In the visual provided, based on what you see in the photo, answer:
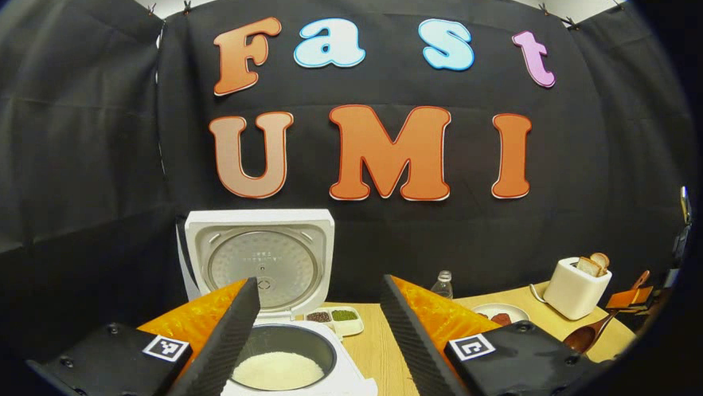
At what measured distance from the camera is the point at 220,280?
0.380m

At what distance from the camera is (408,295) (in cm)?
12.6

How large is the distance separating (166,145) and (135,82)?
13.04 inches

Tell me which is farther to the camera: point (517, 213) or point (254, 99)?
point (254, 99)

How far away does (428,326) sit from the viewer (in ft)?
0.314

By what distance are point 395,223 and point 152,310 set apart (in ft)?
3.123

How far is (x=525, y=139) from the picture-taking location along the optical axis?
61.9 centimetres

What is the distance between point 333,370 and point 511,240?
668 millimetres

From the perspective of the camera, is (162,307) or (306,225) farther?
(162,307)

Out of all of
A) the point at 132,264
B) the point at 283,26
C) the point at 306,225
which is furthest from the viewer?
the point at 283,26

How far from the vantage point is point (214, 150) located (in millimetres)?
832

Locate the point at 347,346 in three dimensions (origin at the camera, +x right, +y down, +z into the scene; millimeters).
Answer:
(6, 423, 536)

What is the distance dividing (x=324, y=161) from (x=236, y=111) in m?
0.382

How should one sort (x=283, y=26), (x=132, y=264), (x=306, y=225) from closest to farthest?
1. (x=306, y=225)
2. (x=132, y=264)
3. (x=283, y=26)

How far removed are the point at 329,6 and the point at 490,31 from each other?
0.585 m

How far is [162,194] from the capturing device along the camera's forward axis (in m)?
0.777

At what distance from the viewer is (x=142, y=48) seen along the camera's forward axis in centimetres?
59.9

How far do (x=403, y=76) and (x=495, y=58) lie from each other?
0.343 meters

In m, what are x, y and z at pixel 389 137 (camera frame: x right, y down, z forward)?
(0.113, -0.194, 0.705)

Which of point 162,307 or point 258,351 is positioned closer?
point 258,351

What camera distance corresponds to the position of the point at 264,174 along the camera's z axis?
2.618 ft

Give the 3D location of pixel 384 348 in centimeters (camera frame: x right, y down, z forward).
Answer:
(9.8, 42.6, 52.9)

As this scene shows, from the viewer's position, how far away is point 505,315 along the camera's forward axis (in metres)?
0.563
